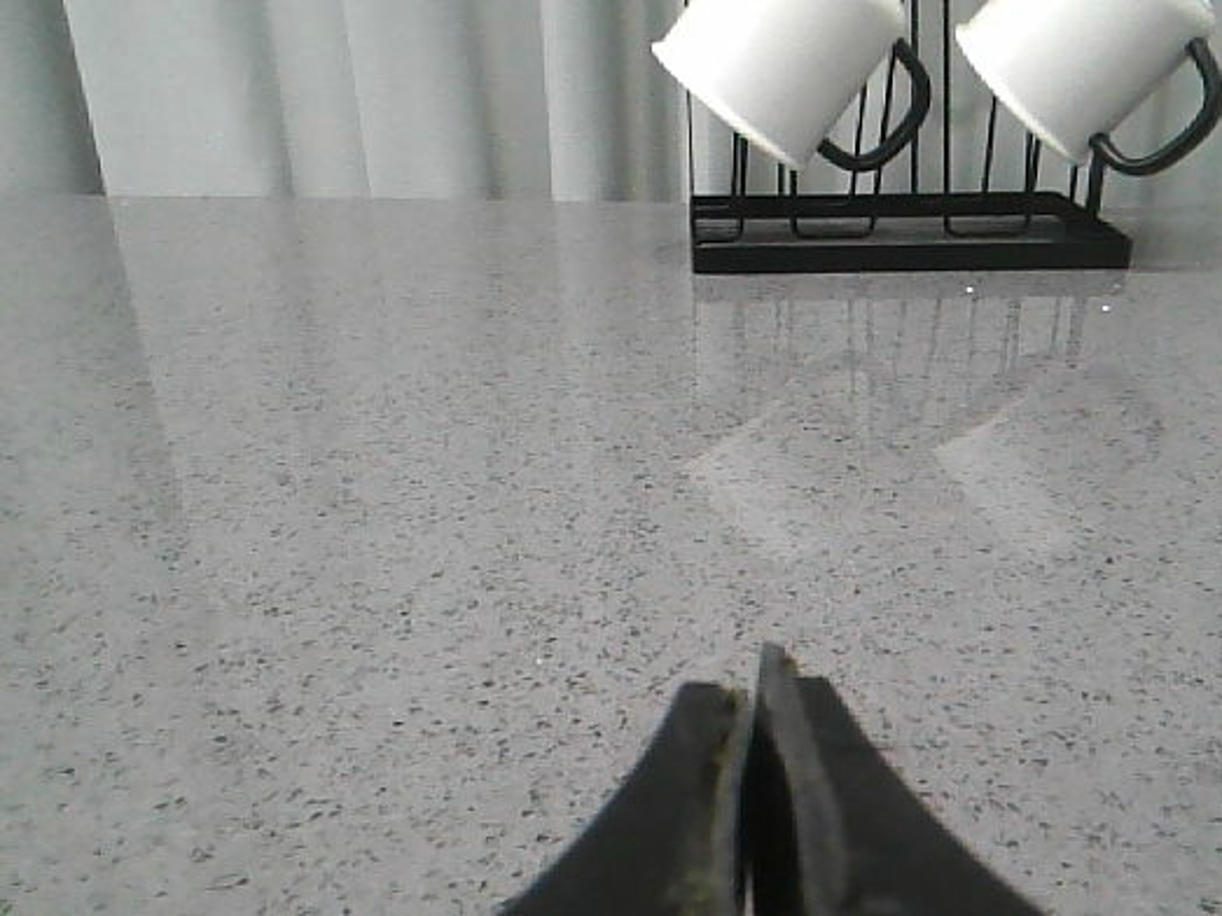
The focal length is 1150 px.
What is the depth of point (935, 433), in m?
0.400
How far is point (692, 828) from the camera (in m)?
0.083
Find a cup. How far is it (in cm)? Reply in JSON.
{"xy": [776, 57], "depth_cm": 50.9}
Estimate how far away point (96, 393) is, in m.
0.429
